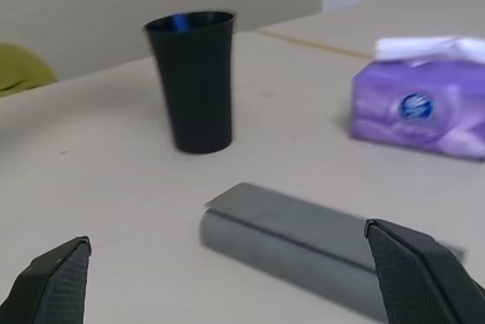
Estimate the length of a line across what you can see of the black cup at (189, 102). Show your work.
Actual span: about 12.7 cm
Opposite edges: (189, 13), (189, 152)
Span in the image = 152 - 13 = 139 px
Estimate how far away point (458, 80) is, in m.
0.372
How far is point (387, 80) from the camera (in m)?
0.400
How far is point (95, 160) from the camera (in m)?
0.468
